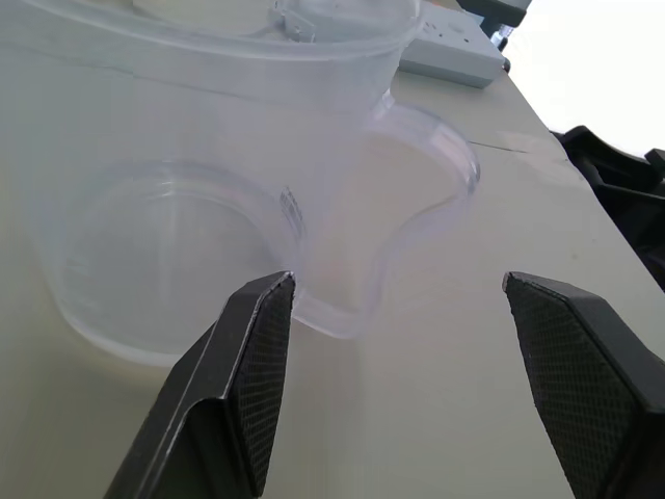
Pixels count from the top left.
Between the spot at pixel (251, 436) and the spot at pixel (450, 49), the lens is nearest to the spot at pixel (251, 436).
Out of the spot at pixel (227, 458) and the spot at pixel (58, 370), the one further from the camera is the spot at pixel (58, 370).
The spot at pixel (370, 359) is at a depth of 14 centimeters.
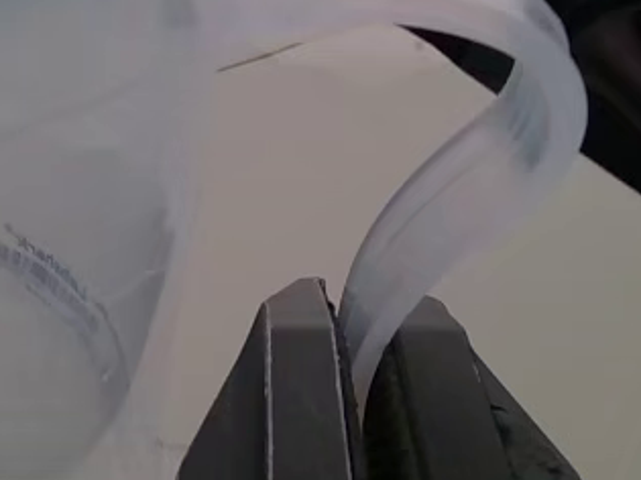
Between the spot at pixel (371, 363) and the spot at pixel (405, 49), the lens is nearest to the spot at pixel (371, 363).
The spot at pixel (458, 478) is at a depth of 6 centimeters.
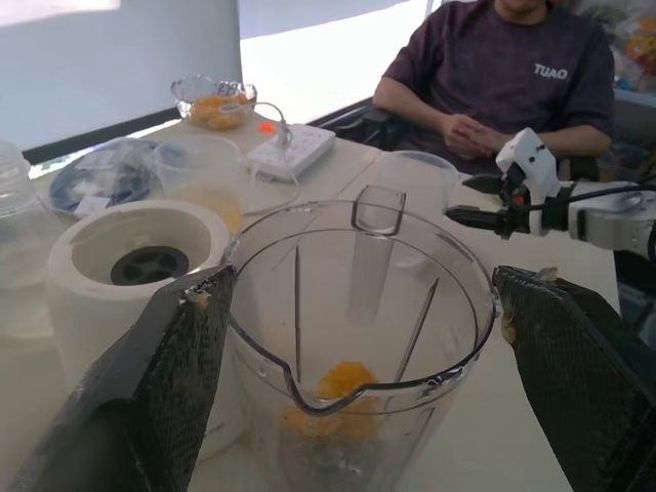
Between the spot at pixel (129, 153) and the spot at pixel (442, 121), the lens is nearest to the spot at pixel (129, 153).
The spot at pixel (399, 132) is at a depth of 113 centimeters.
